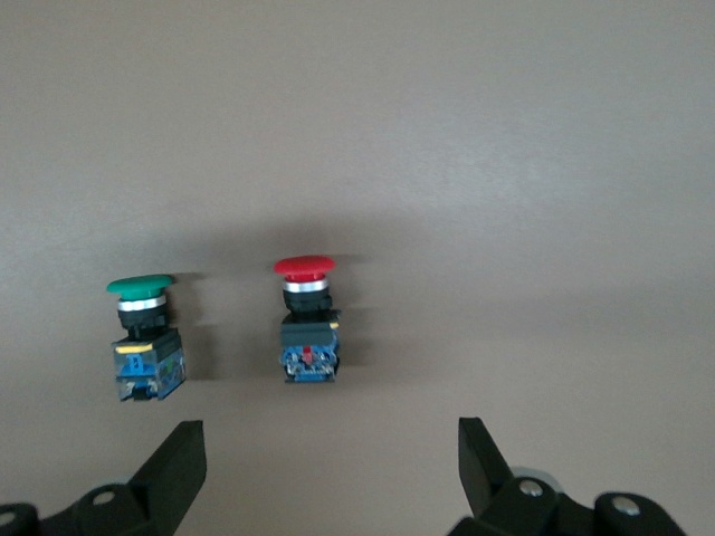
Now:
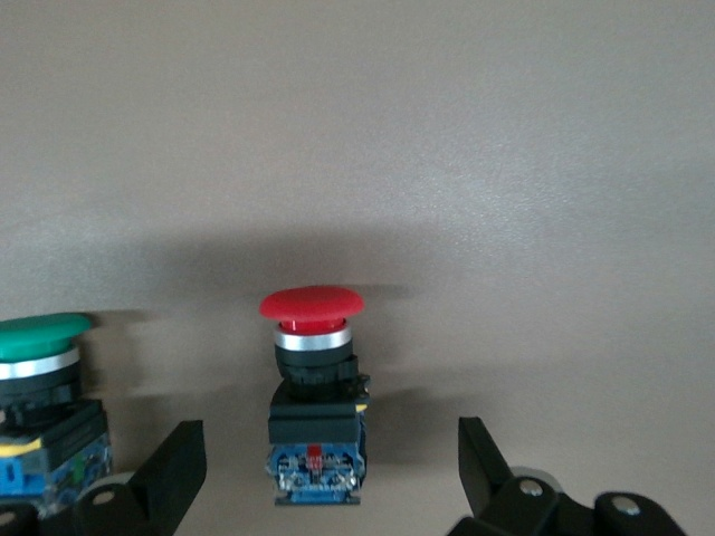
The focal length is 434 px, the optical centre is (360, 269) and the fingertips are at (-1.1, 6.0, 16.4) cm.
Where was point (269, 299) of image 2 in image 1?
[279, 263]
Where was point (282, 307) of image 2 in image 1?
[286, 267]
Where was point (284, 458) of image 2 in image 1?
[289, 355]
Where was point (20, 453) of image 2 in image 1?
[141, 351]
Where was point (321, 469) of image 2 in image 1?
[311, 361]
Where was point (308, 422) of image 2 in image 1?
[303, 333]
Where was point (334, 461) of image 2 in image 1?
[318, 356]
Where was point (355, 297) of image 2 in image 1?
[330, 261]
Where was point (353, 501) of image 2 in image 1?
[330, 380]
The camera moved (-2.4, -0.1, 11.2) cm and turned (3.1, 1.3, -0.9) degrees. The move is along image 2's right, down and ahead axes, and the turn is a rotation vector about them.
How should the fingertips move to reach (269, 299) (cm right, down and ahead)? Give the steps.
In image 1: (279, 263)
Lens distortion: small
With the camera's turn undone = (279, 263) rotated by (-3.1, -1.3, 0.9) degrees = (269, 285)
Disparity in y = 285 - 299 = -14 px
Pixels from centre = 285 - 269 = 16 px
Depth = (focal length * move down - pixels from centre * move ahead) / disparity = (434 * (-0.1) - 16 * 11.2) / (-14) = (-43.4 - 179.2) / (-14) = -222.6 / (-14) = 15.9 cm
Right of the camera = (x - centre x) * depth / focal length = (269 - 360) * 15.9 / 434 = -3.3 cm
Down from the camera = (y - centre y) * depth / focal length = (299 - 269) * 15.9 / 434 = 1.1 cm
From the fingertips = (right, down, depth) - fingertips = (-3.3, 1.1, 15.9) - (-1.1, 6.0, 16.4) = (-2.2, -4.9, -0.5) cm
Between the fingers? no
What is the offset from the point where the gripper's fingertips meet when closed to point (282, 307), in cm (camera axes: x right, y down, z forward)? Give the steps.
In image 1: (286, 267)
Lens distortion: small
With the camera's turn undone = (286, 267) rotated by (-3.1, -1.3, 0.9) degrees = (276, 289)
Disparity in y = 289 - 307 = -18 px
Pixels from centre = 289 - 269 = 20 px
Depth = (focal length * move down - pixels from centre * move ahead) / disparity = (434 * (-0.1) - 20 * 11.2) / (-18) = (-43.4 - 224) / (-18) = -267.4 / (-18) = 14.9 cm
Right of the camera = (x - centre x) * depth / focal length = (282 - 360) * 14.9 / 434 = -2.7 cm
Down from the camera = (y - centre y) * depth / focal length = (307 - 269) * 14.9 / 434 = 1.3 cm
From the fingertips = (right, down, depth) - fingertips = (-2.7, 1.3, 14.9) - (-1.1, 6.0, 16.4) = (-1.6, -4.7, -1.5) cm
Between the fingers? no
